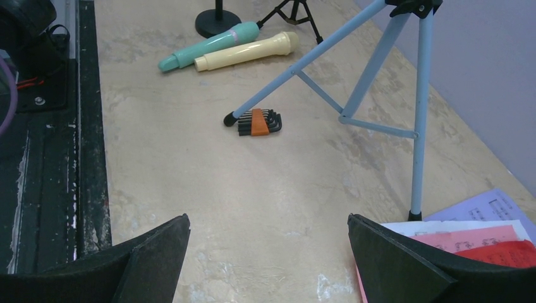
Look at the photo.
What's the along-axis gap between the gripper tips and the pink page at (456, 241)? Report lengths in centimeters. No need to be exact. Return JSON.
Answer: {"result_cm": 13}
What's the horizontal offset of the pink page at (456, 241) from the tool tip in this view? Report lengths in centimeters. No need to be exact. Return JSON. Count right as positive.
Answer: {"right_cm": 29}
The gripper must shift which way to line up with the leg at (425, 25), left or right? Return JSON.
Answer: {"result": "right"}
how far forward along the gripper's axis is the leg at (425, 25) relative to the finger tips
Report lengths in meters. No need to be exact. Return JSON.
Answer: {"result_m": 0.24}
